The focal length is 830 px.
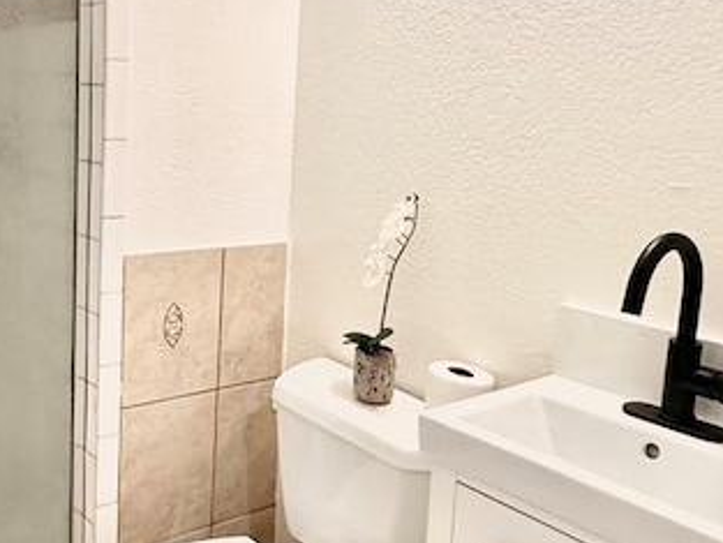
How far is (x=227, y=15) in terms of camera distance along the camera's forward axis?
1.69 metres

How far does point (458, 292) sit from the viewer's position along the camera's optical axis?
5.30 ft

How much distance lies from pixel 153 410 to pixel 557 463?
0.93 meters

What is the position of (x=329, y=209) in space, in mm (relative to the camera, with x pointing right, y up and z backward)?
(-75, 137, -1819)

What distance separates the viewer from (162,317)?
171 centimetres

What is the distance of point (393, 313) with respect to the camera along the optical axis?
5.69 ft

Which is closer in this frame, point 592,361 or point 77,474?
point 592,361

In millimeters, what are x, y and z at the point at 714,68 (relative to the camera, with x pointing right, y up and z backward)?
(488, 290, -1267)

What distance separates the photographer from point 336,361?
5.96 feet

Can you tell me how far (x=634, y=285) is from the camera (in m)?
1.22

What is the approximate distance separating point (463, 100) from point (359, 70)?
0.27 meters

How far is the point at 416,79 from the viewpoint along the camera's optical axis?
162 cm

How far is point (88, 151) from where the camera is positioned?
1576mm

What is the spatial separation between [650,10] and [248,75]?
2.62 ft

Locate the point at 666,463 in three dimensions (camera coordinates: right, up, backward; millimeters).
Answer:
(416, -266, -1276)

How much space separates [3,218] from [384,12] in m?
0.87

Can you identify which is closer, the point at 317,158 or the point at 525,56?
the point at 525,56

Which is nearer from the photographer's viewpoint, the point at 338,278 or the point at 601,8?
the point at 601,8

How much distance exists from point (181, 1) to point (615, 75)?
820 mm

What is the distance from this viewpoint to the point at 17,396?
1.65 meters

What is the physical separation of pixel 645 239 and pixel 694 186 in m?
0.11
